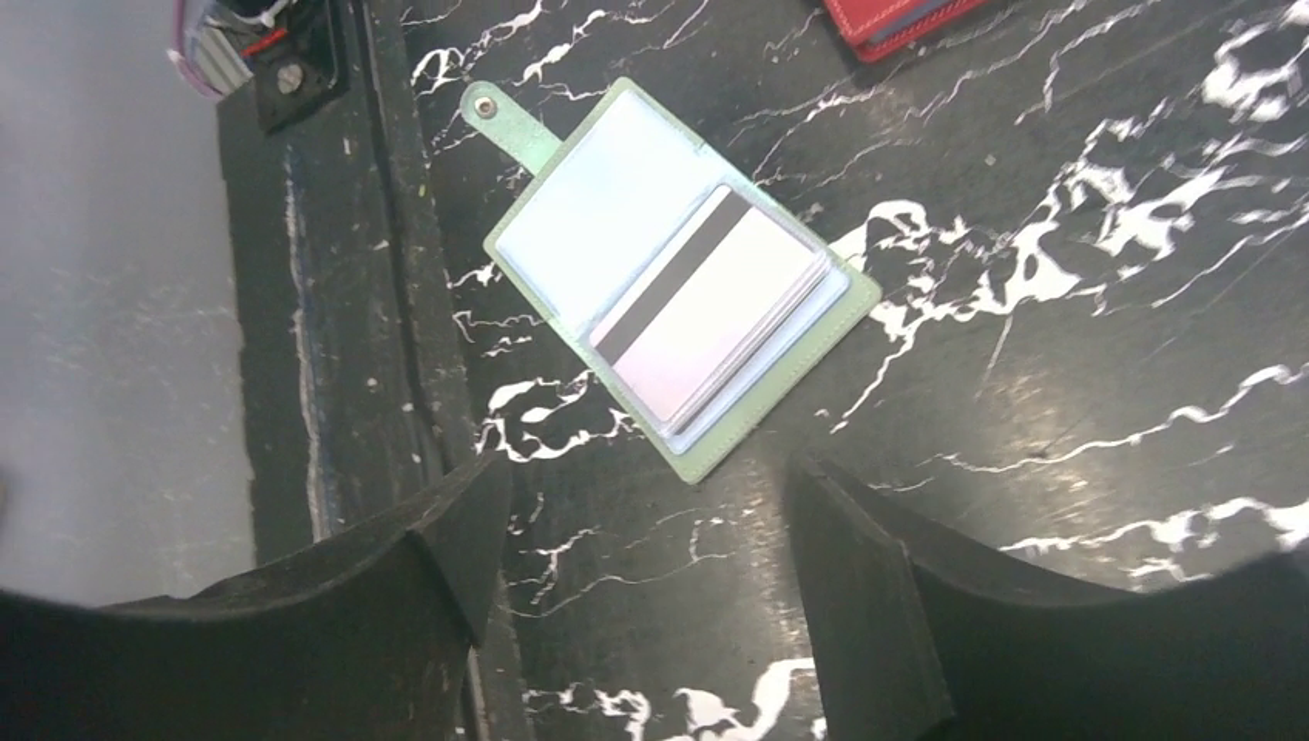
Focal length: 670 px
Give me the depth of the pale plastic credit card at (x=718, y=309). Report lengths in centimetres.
26.1 cm.
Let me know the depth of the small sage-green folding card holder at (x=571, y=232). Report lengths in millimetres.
298 mm.
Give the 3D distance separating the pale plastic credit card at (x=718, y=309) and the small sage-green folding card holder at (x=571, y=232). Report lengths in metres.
0.082 m.
